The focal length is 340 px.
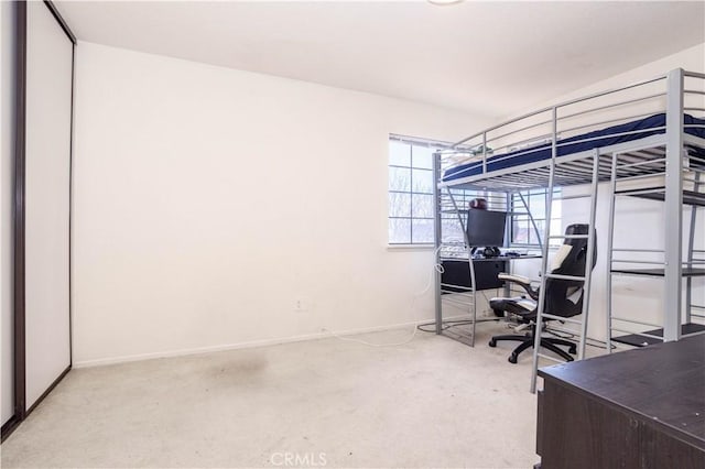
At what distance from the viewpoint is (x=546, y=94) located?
3.43m

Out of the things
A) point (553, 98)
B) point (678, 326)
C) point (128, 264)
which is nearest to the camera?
point (678, 326)

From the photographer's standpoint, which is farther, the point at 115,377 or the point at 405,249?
the point at 405,249

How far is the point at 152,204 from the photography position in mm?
2717

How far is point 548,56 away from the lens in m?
2.71

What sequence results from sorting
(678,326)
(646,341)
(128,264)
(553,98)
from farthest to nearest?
(553,98) → (128,264) → (646,341) → (678,326)

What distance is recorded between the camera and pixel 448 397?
206 cm

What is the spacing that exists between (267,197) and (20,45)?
1.74 metres

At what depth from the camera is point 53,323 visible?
2195 mm

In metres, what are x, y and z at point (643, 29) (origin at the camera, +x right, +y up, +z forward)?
(1.98, 1.40, 2.34)

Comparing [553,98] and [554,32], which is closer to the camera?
[554,32]

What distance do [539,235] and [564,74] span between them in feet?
5.35

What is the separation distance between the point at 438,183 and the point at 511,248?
1.40 m

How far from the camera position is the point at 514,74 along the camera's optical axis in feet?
9.86

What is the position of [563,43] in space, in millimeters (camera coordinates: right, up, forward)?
(1546, 1400, 2516)

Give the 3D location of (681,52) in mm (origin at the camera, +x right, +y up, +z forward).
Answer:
(2499, 1385, 2609)

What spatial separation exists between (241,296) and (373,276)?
1294 millimetres

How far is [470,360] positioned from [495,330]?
1.06 meters

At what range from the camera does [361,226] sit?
3457mm

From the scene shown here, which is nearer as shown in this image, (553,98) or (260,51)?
(260,51)

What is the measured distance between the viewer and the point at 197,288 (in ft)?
9.36

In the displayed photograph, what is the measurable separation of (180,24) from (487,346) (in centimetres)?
346

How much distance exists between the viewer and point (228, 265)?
2951 mm
